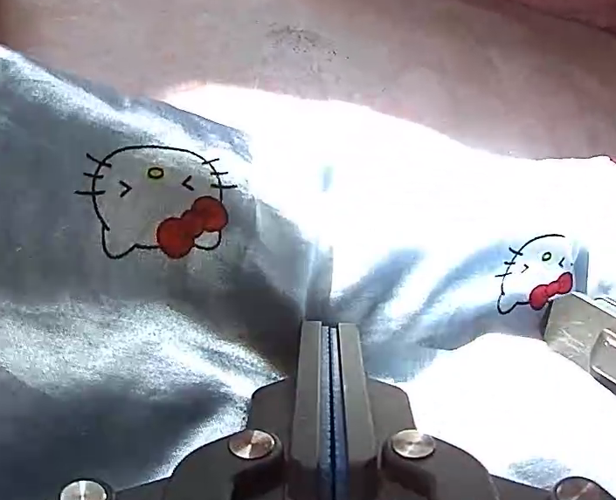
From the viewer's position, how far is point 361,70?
22.1 cm

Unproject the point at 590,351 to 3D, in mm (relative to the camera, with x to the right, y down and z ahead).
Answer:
(77, 29, 132)

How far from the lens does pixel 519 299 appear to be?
0.471ft

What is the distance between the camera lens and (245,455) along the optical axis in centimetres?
8.0

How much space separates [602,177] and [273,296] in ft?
0.43

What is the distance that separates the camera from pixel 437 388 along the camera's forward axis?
0.13 meters

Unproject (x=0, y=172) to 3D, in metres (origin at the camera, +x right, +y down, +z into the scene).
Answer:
(-0.064, -0.015, 0.099)

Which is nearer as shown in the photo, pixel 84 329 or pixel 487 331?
pixel 84 329

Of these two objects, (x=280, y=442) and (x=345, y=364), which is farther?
(x=345, y=364)

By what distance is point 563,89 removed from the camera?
0.921 feet

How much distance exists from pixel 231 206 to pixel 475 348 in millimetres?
75

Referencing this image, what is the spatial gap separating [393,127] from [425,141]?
0.01 metres

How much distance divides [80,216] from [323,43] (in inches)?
6.25

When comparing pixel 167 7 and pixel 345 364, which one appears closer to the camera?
pixel 345 364

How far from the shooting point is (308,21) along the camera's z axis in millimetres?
236

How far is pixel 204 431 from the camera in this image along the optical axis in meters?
0.10

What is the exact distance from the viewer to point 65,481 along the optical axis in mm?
87

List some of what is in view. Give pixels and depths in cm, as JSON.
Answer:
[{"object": "pink bed sheet", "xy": [162, 9], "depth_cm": 20.8}]
